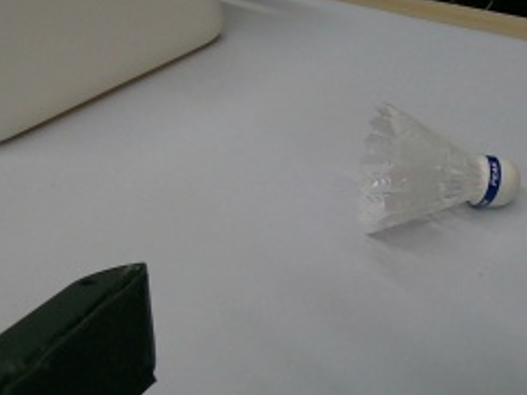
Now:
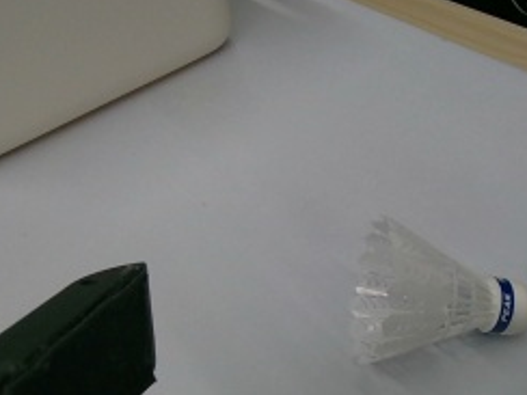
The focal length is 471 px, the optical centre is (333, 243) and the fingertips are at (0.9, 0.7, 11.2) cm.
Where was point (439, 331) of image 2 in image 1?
[434, 203]
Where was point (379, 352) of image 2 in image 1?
[382, 223]
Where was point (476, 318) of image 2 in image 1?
[467, 192]
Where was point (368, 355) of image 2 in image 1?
[372, 224]
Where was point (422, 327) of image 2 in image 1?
[419, 200]
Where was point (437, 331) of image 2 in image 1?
[433, 203]
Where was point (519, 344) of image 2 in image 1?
[510, 215]
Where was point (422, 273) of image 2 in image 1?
[417, 152]
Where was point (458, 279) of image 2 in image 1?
[452, 158]
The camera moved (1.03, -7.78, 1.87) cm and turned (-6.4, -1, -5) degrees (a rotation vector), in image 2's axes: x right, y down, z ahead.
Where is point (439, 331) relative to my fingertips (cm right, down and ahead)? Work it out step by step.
Same point in image 1: (434, 203)
Lens distortion: small
Corrected for the turn = (434, 203) rotated by (6.4, 1, 5) degrees = (450, 159)
Shift in y = 159 - 331 = -172 px
Pixels from centre = 159 - 243 = -84 px
Depth = (focal length · move down - pixels from centre · move ahead) / shift = (471 · (-7.78) - (-84) · 1.87) / (-172) = (-3664.38 - (-157.08)) / (-172) = -3507.3 / (-172) = 20.4 cm
Right of the camera = (x - centre x) · depth / focal length = (439 - 333) · 20.4 / 471 = 4.6 cm
Down from the camera = (y - centre y) · depth / focal length = (331 - 243) · 20.4 / 471 = 3.8 cm
From the fingertips = (right, down, depth) - fingertips = (4.6, 3.8, 20.4) - (0.9, 0.7, 11.2) = (3.7, 3.1, 9.2) cm
Between the fingers? no
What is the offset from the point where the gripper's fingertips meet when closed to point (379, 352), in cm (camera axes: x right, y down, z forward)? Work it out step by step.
Same point in image 1: (382, 223)
Lens distortion: small
Corrected for the turn = (382, 223) rotated by (6.4, 1, 5) degrees = (395, 175)
Shift in y = 175 - 352 = -177 px
Pixels from centre = 175 - 243 = -68 px
Depth = (focal length · move down - pixels from centre · move ahead) / shift = (471 · (-7.78) - (-68) · 1.87) / (-177) = (-3664.38 - (-127.16)) / (-177) = -3537.22 / (-177) = 20.0 cm
Right of the camera = (x - centre x) · depth / focal length = (379 - 333) · 20.0 / 471 = 2.0 cm
Down from the camera = (y - centre y) · depth / focal length = (352 - 243) · 20.0 / 471 = 4.6 cm
From the fingertips = (right, down, depth) - fingertips = (2.0, 4.6, 20.0) - (0.9, 0.7, 11.2) = (1.1, 3.9, 8.8) cm
Between the fingers? no
